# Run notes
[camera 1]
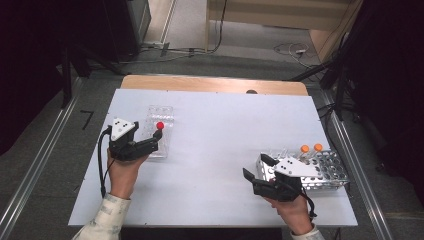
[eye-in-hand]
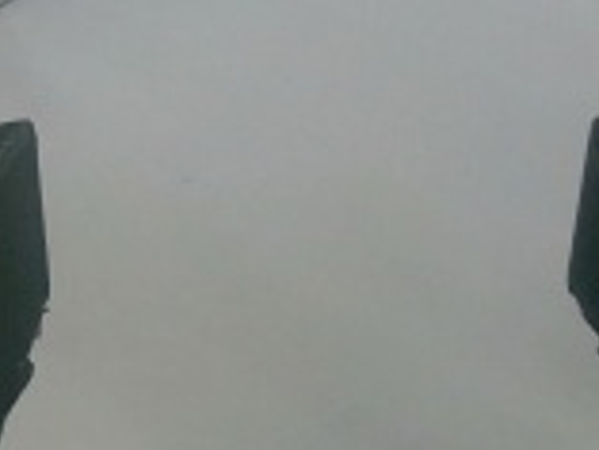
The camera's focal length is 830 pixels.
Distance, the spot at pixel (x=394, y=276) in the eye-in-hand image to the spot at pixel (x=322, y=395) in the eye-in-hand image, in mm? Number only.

47

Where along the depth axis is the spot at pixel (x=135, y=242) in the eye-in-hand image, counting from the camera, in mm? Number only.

269

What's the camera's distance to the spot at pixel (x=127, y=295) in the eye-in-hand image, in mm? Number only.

255

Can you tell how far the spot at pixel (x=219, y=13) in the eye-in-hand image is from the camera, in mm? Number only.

352

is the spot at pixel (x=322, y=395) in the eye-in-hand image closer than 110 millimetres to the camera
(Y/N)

N

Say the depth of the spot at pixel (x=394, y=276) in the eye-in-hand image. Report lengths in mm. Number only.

260

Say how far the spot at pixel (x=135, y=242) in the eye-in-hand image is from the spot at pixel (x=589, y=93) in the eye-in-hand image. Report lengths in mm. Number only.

178

